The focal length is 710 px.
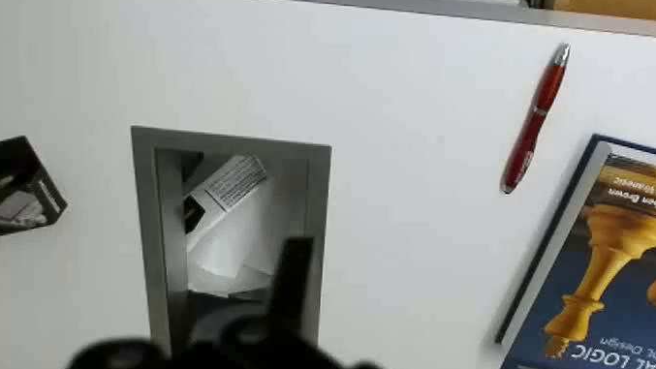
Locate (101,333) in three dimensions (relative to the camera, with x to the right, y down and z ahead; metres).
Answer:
(-0.229, 0.152, 0.740)

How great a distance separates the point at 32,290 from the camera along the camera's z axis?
0.714 metres

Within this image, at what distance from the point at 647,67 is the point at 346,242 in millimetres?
297

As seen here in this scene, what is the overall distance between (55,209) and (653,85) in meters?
0.513

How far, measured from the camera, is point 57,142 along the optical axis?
2.033ft

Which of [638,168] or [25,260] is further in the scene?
[25,260]

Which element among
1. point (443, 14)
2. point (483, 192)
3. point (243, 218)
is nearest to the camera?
point (443, 14)

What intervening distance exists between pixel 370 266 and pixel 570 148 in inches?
8.37

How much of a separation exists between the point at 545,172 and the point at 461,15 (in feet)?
0.520

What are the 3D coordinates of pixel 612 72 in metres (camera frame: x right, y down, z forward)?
(0.224, -0.088, 0.545)

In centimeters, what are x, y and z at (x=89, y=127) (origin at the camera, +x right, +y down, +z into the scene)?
(-19.8, -4.8, 60.9)

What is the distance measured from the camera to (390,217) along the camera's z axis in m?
0.638

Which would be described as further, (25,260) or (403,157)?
(25,260)

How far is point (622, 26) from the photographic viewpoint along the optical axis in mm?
540

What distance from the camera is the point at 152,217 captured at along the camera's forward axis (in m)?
0.657

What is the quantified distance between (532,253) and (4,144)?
0.474 meters

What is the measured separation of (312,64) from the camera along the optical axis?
0.564 metres

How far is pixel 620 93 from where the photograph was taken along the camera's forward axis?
0.555 metres

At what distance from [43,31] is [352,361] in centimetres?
42.6

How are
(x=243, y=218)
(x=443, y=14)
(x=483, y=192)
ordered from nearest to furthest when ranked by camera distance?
(x=443, y=14)
(x=483, y=192)
(x=243, y=218)

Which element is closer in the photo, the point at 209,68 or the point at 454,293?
the point at 209,68

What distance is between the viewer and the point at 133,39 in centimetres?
56.5

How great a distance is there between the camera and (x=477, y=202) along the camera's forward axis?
62.2cm
